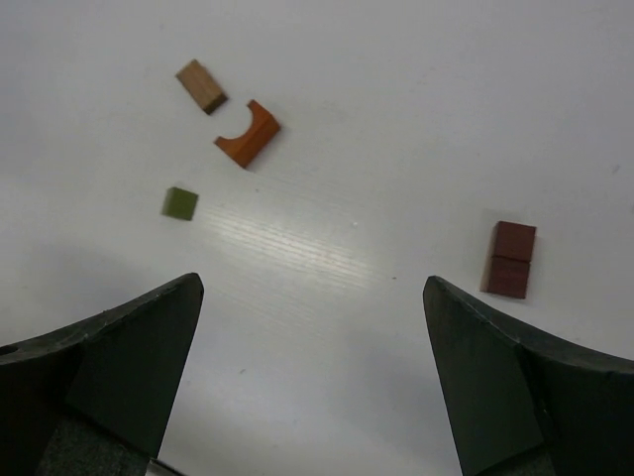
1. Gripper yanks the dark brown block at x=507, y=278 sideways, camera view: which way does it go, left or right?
left
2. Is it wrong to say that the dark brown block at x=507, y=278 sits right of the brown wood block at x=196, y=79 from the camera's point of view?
no
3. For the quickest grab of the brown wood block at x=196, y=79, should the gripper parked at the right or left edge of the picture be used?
left
